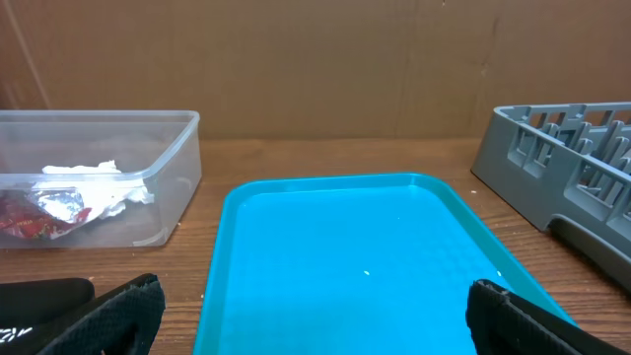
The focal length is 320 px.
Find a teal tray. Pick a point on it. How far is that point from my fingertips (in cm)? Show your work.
Where the fingertips would meet: at (313, 291), depth ~ 9.5 cm
Teal tray: at (353, 254), depth ~ 34.5 cm
Forward = object depth - fingertip depth = 34.5 - 9.5 = 25.0 cm
Right of the fingertips ~ 4.0 cm
Down from the fingertips ~ 4.8 cm
Distance = sqrt(forward**2 + right**2 + down**2) = sqrt(25.0**2 + 4.0**2 + 4.8**2) = 25.8 cm
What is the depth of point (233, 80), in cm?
56.5
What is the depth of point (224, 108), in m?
0.591
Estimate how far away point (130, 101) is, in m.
0.578
